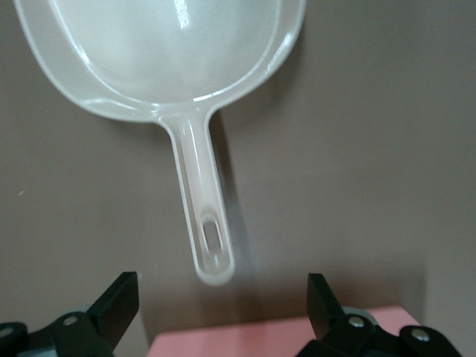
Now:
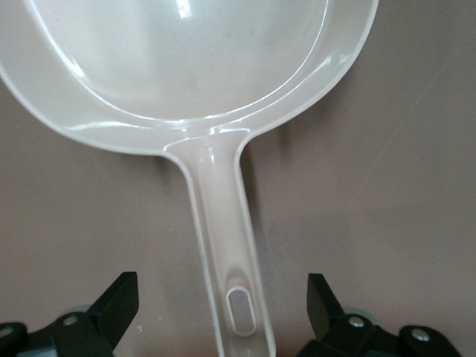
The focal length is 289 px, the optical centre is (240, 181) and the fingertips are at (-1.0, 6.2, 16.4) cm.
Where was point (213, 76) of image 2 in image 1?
[194, 69]
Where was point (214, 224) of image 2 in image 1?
[192, 173]
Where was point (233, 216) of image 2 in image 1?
[205, 167]
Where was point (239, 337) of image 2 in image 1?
[210, 254]
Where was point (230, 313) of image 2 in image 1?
[204, 238]
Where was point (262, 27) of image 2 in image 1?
[230, 33]
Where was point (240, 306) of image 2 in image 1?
[211, 232]
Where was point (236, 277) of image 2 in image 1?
[208, 212]
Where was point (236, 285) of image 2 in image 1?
[208, 216]
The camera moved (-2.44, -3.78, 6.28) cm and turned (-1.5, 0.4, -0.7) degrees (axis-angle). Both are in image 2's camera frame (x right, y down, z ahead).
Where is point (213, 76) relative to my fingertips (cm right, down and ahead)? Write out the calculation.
Same point in image 1: (194, 69)
Lens distortion: small
Corrected for the turn = (194, 69) rotated by (1.5, -0.4, 0.7) degrees = (193, 59)
Shift in x = 193 − 213 = -20 px
Pixels from centre = 193 − 240 = -47 px
Depth = (focal length × move right − pixels from centre × move ahead) / shift = (289 × (-2.44) − (-47) × 6.28) / (-20) = (-705.16 − (-295.16)) / (-20) = -410 / (-20) = 20.5 cm
Right of the camera = (x − centre x) × depth / focal length = (213 − 240) × 20.5 / 289 = -1.9 cm
Down from the camera = (y − centre y) × depth / focal length = (76 − 181) × 20.5 / 289 = -7.4 cm
From the fingertips = (right, down, depth) − fingertips = (-1.9, -7.4, 20.5) − (-1.0, 6.2, 16.4) = (-0.9, -13.6, 4.1) cm
Is that point where the fingertips would close? no
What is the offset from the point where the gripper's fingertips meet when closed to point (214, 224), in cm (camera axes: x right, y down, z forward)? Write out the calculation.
Same point in image 1: (192, 173)
Lens distortion: small
Corrected for the turn = (192, 173) rotated by (1.5, -0.4, 0.7) degrees = (190, 165)
Shift in y = 165 − 224 = -59 px
Pixels from centre = 165 − 181 = -16 px
Depth = (focal length × move down − pixels from centre × move ahead) / shift = (289 × (-3.78) − (-16) × 6.28) / (-59) = (-1092.42 − (-100.48)) / (-59) = -991.94 / (-59) = 16.8 cm
Right of the camera = (x − centre x) × depth / focal length = (214 − 240) × 16.8 / 289 = -1.5 cm
Down from the camera = (y − centre y) × depth / focal length = (224 − 181) × 16.8 / 289 = 2.5 cm
From the fingertips = (right, down, depth) − fingertips = (-1.5, 2.5, 16.8) − (-1.0, 6.2, 16.4) = (-0.5, -3.7, 0.4) cm
Is that point where the fingertips would close? no
